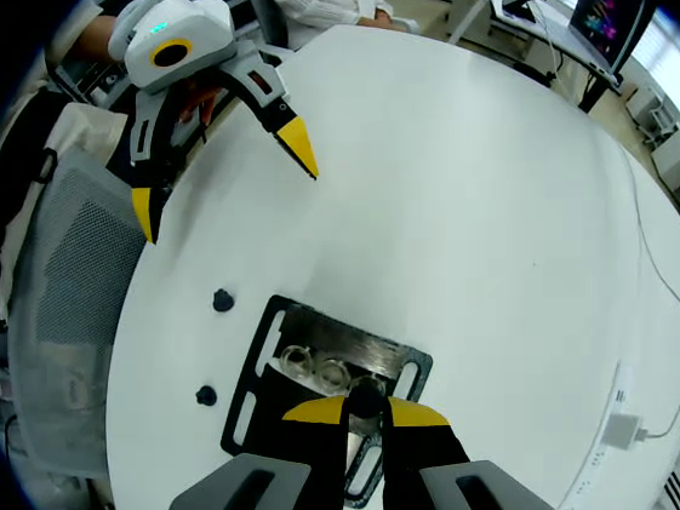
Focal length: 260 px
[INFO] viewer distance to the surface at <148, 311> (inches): 8.3
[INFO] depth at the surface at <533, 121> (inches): 9.9
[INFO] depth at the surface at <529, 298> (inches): 7.3
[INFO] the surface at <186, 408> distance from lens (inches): 7.1
